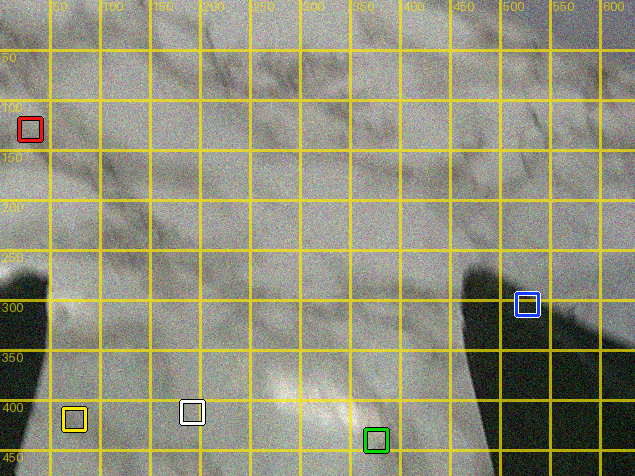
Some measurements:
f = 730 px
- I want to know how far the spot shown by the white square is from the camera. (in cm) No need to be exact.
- I'd say 42 cm.
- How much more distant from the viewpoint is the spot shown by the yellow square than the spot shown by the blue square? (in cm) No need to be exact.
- Just about 29 cm.
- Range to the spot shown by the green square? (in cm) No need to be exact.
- 44 cm.
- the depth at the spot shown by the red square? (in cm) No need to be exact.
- About 44 cm from the camera.
